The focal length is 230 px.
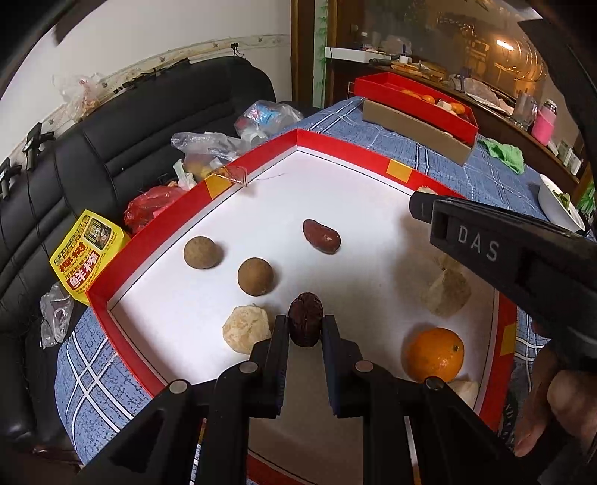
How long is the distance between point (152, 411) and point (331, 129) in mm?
367

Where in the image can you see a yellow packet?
(86, 254)

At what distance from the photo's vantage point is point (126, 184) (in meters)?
0.638

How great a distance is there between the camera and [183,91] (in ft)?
2.165

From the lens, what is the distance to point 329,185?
209mm

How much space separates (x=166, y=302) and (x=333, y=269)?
11.5 centimetres

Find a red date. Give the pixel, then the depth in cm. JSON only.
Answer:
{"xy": [321, 236], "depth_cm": 15.1}

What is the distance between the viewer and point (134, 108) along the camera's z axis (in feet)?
1.817

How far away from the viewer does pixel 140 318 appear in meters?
0.124

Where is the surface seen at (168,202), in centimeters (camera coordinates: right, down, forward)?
(-34.9, -16.4, 52.2)

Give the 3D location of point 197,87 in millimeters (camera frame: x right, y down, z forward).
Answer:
(-439, -757, 690)

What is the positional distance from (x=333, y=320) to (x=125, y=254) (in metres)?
0.141

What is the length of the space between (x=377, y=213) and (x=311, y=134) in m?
0.122

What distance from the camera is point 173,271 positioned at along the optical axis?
0.146 m

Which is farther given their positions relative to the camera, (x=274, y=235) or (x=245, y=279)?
(x=274, y=235)

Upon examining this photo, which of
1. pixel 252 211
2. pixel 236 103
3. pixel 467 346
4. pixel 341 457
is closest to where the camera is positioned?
pixel 341 457

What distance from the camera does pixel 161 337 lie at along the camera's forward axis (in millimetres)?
119

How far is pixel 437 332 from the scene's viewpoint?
0.105 m

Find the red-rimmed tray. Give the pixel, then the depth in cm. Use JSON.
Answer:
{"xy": [336, 146], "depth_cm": 22.5}

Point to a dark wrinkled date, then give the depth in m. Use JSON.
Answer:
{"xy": [305, 318], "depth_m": 0.114}

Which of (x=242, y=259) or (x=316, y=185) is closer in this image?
(x=242, y=259)
